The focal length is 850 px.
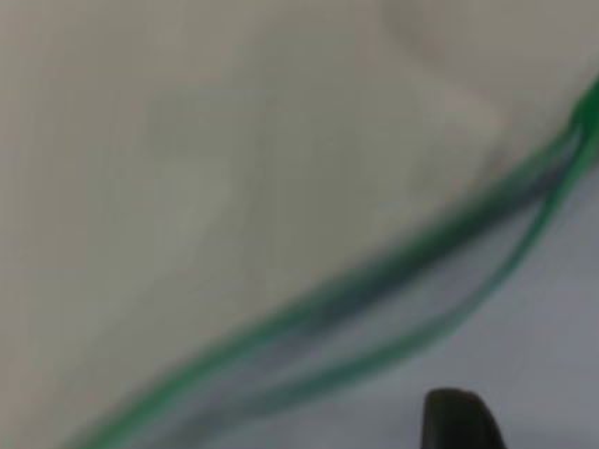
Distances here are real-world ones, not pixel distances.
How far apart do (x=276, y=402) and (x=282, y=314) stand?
3.1cm

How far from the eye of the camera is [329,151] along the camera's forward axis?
0.317 metres

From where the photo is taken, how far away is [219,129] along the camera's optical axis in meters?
0.320

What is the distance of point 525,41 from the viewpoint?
32.5 cm

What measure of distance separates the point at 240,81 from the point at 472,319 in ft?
0.402

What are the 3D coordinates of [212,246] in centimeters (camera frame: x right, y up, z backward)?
(-3.2, -0.8, -31.0)

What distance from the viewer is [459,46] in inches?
12.81

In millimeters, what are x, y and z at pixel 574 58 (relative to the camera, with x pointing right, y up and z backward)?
(101, 61, -323)

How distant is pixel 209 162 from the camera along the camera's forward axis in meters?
0.318

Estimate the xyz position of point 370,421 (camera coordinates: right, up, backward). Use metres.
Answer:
(0.025, -0.069, -0.296)

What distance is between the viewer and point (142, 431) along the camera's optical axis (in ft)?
0.975

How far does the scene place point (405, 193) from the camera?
1.030 ft

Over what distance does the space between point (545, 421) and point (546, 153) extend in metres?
0.095

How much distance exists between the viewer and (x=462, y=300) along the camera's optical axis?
0.998 ft

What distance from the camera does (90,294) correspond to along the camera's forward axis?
0.307 m

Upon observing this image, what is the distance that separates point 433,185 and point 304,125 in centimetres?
5.2

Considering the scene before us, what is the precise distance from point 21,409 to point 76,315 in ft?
0.123

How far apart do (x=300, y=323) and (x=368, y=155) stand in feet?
0.220
